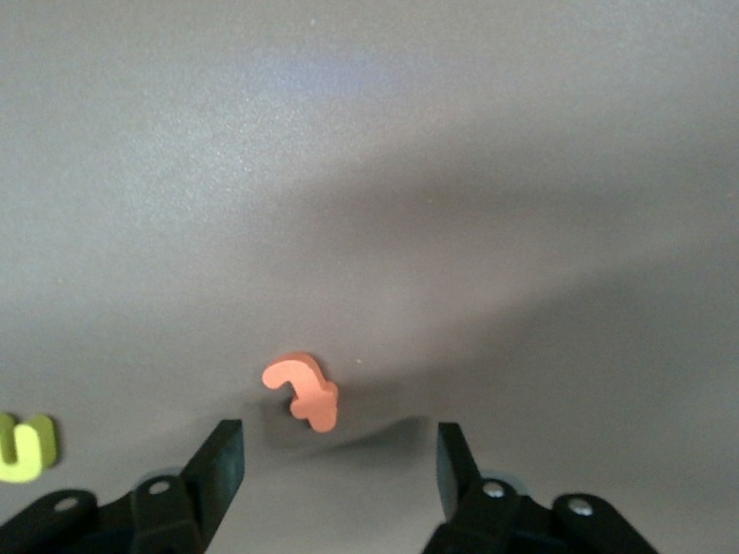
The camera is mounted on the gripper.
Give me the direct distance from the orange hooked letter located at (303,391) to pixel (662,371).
12.8 cm
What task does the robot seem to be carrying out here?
It seems to be moving in to pick up a small toy letter from the surface.
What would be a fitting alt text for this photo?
Two colorful toy letters lie on a plain grey surface near a black two-fingered gripper.
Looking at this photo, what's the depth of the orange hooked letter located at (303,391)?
15.5 cm
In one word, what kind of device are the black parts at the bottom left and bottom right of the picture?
Gripper
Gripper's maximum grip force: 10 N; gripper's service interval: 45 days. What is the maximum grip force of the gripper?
The gripper's maximum grip force is 10 N.
